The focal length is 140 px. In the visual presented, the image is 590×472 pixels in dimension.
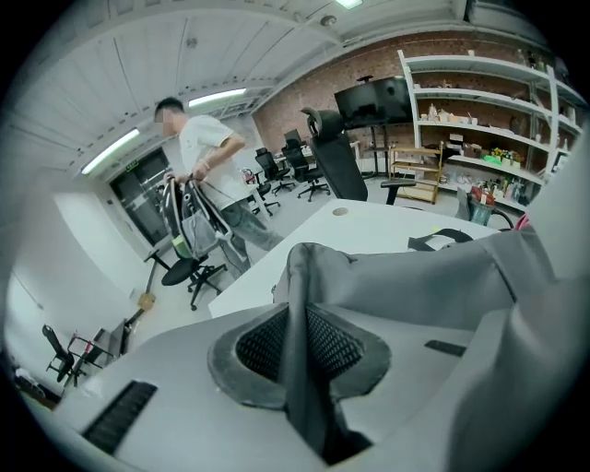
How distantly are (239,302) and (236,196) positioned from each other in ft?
2.212

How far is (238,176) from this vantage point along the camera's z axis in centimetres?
83.5

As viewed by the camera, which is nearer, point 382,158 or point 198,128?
point 198,128

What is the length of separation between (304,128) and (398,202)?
9.677ft

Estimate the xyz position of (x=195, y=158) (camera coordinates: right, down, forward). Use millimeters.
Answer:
(-615, -479, 687)

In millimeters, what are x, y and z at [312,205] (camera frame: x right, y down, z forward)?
(301, -549, 2448)

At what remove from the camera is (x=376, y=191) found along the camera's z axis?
2137mm

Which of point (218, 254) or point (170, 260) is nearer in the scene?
point (218, 254)

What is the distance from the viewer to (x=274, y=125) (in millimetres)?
3618

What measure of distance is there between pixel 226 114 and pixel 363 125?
3.898 metres

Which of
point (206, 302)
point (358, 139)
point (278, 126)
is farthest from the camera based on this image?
point (278, 126)

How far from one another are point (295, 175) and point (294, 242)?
2448 mm

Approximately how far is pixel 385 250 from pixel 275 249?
0.318m

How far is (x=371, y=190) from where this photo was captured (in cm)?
220.7

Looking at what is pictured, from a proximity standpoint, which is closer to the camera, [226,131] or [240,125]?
[226,131]

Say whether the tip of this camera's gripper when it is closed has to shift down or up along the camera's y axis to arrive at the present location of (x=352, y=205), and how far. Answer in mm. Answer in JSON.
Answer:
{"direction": "up", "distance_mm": 170}

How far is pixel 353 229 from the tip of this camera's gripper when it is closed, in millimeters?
341

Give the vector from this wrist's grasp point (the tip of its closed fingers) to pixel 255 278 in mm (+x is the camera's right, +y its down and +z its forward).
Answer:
(-120, 67, 264)

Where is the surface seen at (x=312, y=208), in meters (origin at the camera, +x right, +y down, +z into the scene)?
(0.273, -0.464, 2.358)

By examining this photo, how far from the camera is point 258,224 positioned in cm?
99.4

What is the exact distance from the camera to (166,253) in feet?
10.033

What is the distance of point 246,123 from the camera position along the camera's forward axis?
12.777 ft

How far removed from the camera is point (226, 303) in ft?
1.085

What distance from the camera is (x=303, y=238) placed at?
1.447 ft

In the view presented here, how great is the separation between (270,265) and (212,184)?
0.678 meters

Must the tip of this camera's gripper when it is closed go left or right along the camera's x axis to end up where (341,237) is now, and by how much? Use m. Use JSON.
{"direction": "right", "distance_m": 0.123}

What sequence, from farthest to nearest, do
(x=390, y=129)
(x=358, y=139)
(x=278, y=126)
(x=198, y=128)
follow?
(x=278, y=126), (x=358, y=139), (x=390, y=129), (x=198, y=128)
